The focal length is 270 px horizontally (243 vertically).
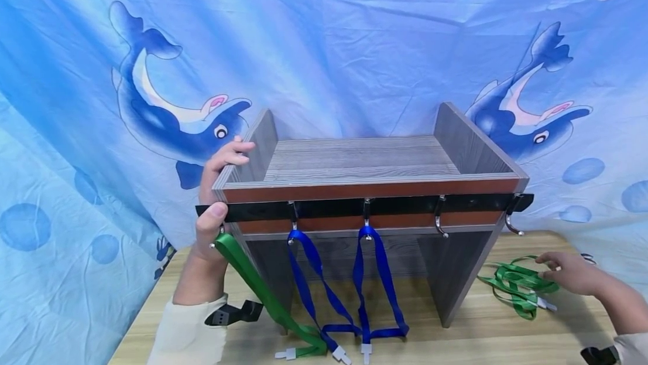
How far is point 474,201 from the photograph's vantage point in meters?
0.284

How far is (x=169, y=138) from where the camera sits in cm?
51.2

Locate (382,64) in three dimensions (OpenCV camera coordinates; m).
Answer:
(0.092, -0.204, 0.419)

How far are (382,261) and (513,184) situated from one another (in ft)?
0.561

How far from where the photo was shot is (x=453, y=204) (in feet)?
0.936

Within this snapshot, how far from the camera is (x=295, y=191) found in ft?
0.924

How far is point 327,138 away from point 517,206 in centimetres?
34.6

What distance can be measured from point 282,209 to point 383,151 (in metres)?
0.240

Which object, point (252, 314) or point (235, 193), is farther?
point (252, 314)

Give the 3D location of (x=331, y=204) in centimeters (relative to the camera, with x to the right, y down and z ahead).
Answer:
(0.9, 2.7, 29.9)

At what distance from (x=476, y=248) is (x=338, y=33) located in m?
0.392

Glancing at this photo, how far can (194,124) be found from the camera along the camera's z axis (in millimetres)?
496

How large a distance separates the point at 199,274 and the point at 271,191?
15.3 cm

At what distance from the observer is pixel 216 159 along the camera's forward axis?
0.313 metres

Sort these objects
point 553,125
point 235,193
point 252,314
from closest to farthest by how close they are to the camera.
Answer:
point 235,193, point 252,314, point 553,125

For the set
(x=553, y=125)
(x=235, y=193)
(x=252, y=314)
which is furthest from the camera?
(x=553, y=125)

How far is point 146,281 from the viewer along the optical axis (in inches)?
24.76

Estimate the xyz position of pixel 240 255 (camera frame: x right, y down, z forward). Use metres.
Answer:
(-0.093, 0.092, 0.314)

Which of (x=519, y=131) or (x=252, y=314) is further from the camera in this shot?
(x=519, y=131)

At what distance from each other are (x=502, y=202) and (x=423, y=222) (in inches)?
4.00

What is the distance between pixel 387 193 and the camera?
273 millimetres

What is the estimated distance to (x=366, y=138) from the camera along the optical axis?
1.724ft

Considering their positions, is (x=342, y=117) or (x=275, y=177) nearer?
(x=275, y=177)
